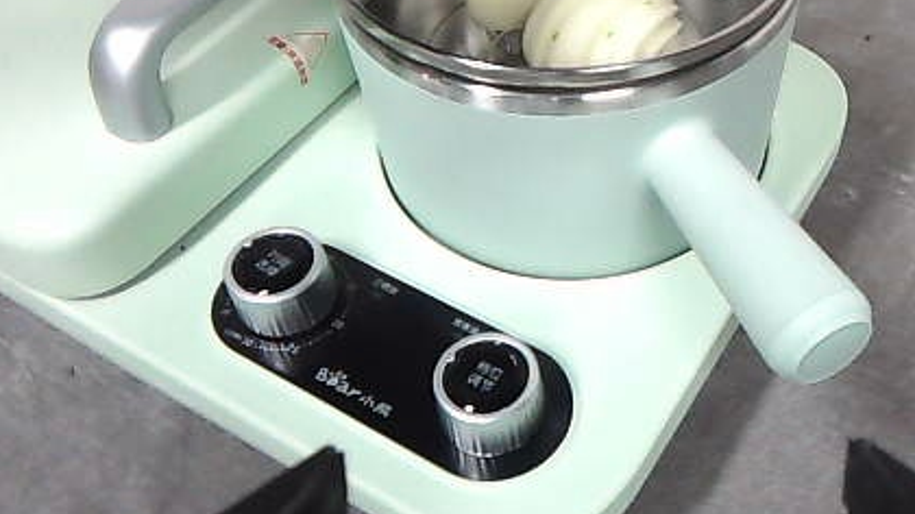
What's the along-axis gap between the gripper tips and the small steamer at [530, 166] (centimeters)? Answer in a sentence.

The approach-axis offset between the TCP and the small steamer at [530, 166] is 18.2cm.

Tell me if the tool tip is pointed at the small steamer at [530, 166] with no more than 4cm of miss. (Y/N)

Y

